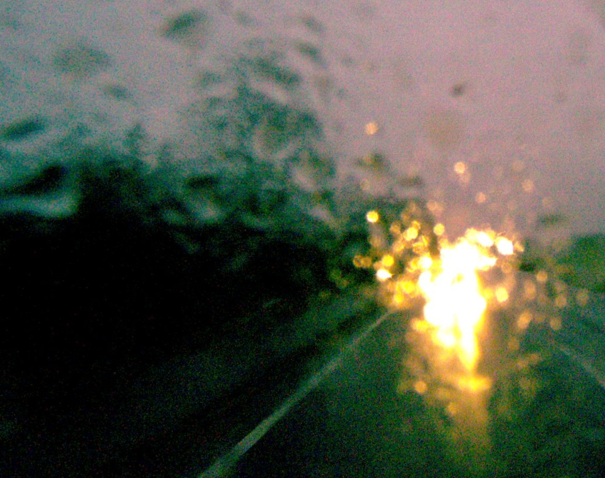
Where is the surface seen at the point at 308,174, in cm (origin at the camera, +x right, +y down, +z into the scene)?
(52, -355, 2990)

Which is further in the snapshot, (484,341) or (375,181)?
(375,181)

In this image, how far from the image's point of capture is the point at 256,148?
90.5 ft

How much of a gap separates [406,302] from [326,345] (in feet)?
23.9

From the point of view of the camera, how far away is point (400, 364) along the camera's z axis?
24.5 feet

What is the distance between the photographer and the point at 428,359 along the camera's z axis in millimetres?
7588

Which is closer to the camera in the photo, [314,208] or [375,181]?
[314,208]

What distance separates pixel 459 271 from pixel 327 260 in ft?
29.0

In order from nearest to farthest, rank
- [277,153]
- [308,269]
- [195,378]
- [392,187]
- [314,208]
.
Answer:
[195,378], [308,269], [277,153], [314,208], [392,187]

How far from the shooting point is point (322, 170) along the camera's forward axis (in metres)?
30.9

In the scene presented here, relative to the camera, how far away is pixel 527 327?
1009cm

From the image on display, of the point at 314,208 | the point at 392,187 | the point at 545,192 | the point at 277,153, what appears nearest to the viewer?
the point at 545,192

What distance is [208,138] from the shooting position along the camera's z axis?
3039cm

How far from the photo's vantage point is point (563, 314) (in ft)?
38.9

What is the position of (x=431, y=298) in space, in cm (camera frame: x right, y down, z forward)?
(451, 207, 1784)

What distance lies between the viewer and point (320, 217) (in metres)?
32.0

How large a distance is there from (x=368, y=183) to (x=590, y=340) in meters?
52.6

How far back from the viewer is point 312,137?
1173 inches

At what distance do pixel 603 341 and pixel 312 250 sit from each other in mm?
18707

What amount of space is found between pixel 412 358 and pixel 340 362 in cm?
110

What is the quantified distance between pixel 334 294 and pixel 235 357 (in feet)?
46.3

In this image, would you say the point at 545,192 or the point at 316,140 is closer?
the point at 545,192

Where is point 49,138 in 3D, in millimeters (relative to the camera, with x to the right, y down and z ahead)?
(-18339, -7610, 47708)
